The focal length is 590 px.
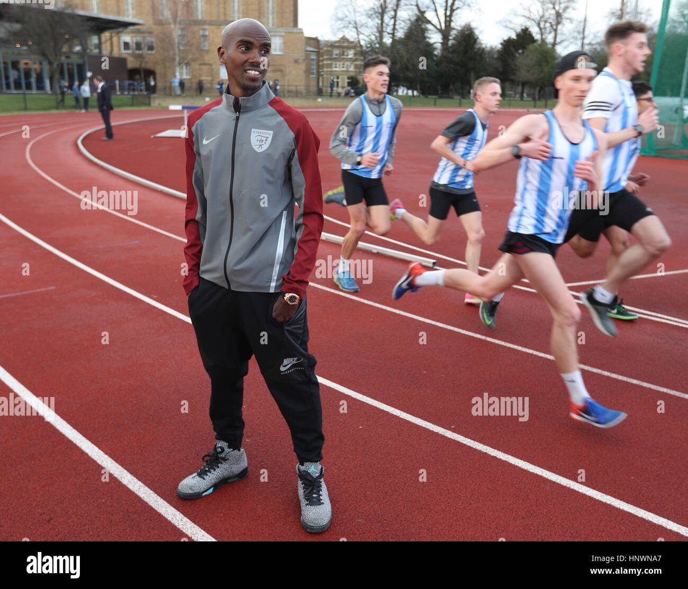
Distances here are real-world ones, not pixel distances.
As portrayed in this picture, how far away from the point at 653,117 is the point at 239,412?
4139 mm

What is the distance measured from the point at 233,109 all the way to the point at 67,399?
8.93 feet

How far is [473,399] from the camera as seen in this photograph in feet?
14.4

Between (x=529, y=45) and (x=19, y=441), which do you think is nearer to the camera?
(x=19, y=441)

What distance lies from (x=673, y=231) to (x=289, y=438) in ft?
29.4

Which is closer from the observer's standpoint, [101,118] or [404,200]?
[404,200]

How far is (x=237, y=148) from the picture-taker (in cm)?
263

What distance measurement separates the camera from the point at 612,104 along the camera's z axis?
4.95 meters

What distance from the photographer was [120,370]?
4.75m

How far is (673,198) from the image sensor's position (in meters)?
13.3

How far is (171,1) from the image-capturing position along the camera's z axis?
181 ft

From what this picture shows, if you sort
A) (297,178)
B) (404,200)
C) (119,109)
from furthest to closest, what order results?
(119,109), (404,200), (297,178)

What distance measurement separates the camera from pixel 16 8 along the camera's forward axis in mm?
37375

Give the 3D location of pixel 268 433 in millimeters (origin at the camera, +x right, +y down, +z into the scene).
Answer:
(-499, 916, 3893)

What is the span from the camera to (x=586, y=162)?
377 centimetres

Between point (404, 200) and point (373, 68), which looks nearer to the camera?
point (373, 68)

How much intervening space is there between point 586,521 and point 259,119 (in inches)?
102

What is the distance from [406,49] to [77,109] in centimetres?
2965

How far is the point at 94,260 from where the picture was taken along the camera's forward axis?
7.72 m

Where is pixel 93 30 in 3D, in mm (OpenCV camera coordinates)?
(-20351, -21469, 48125)

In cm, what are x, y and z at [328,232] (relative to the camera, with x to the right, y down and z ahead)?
(-25, -103, 980)

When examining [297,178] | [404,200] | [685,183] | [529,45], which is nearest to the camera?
[297,178]

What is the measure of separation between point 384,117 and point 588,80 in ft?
9.30
